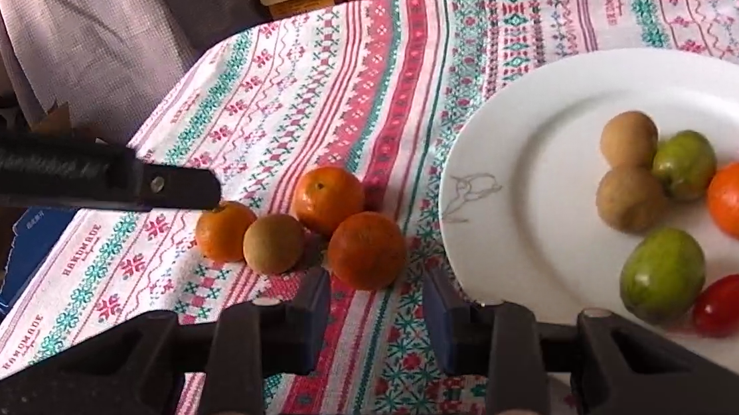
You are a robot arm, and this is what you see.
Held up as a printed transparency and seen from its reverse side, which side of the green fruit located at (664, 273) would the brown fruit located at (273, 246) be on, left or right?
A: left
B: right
B: right
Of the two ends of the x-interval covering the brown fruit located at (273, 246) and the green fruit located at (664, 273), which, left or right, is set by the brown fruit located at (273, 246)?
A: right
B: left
B: left
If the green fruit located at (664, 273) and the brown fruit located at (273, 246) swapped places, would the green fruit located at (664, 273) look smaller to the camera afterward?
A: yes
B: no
A: yes
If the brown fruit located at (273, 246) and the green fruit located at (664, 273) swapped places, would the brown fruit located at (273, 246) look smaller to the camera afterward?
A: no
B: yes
A: no
